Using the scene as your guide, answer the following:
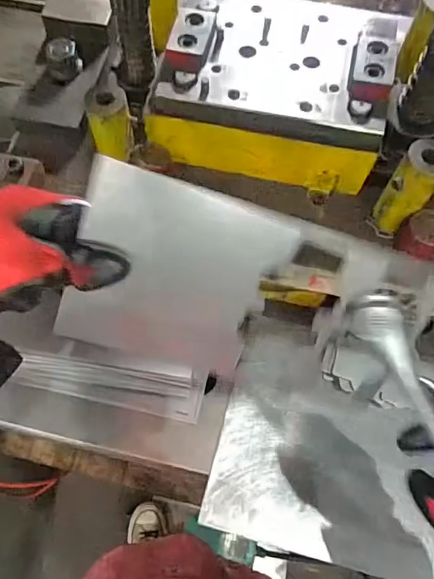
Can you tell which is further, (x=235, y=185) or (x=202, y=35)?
(x=235, y=185)

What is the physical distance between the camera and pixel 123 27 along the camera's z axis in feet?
1.524

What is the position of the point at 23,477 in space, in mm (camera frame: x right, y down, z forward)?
(-641, 621, 1470)

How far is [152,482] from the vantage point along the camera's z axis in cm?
121.3

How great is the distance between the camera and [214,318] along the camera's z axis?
558 mm

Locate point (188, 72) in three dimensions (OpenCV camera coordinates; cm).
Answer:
(-2.8, -20.9, 47.3)

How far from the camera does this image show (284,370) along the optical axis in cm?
56.4

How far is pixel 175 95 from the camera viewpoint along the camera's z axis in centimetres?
46.8

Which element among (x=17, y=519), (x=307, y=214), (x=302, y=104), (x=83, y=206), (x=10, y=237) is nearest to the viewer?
(x=10, y=237)

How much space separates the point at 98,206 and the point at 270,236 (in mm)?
108

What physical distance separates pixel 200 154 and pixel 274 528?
1.364 feet

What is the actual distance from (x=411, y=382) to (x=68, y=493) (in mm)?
1198

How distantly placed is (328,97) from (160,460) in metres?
0.423

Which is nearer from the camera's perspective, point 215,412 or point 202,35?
point 202,35

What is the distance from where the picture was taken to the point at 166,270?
30.2 centimetres

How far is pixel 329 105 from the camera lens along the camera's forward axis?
18.16 inches

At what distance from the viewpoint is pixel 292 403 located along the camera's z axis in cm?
55.5

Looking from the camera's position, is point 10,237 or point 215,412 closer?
point 10,237

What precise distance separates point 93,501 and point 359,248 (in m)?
1.164

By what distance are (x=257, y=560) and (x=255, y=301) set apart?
1.104 meters

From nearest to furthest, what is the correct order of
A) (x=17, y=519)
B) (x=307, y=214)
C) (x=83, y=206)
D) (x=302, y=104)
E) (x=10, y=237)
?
(x=10, y=237)
(x=83, y=206)
(x=302, y=104)
(x=307, y=214)
(x=17, y=519)

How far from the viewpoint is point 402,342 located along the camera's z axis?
26.2 cm

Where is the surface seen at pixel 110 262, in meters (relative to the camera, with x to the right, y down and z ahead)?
(-0.064, -0.015, 0.277)
